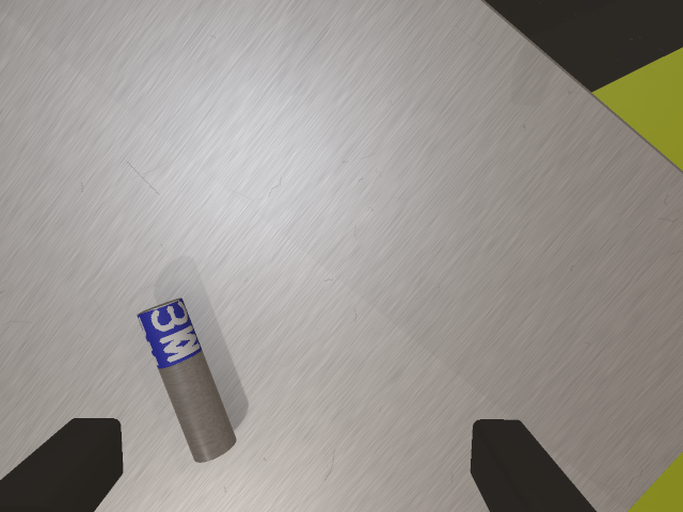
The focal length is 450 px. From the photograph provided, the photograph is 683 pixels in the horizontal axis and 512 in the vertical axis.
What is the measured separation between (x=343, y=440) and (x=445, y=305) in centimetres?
7.4

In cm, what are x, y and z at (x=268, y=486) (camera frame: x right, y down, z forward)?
(-3.2, 10.3, 20.0)

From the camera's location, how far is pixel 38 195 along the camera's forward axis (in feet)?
0.620

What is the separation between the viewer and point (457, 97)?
184mm

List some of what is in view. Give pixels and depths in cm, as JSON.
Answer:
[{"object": "battery", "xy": [188, 380], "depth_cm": 17.8}]

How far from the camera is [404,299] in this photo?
0.629ft

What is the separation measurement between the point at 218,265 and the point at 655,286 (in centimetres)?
18.6

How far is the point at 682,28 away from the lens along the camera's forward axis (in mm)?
524

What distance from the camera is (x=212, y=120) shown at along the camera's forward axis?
0.186 m

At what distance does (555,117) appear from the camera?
0.606 ft

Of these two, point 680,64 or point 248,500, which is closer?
point 248,500

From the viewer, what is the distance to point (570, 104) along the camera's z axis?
18.4cm

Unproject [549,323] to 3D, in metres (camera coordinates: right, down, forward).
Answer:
(0.089, 0.029, 0.192)

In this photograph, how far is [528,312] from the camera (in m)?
0.192

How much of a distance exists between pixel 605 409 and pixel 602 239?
2.92 inches

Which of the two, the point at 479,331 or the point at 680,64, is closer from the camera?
the point at 479,331

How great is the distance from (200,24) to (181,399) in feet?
0.495
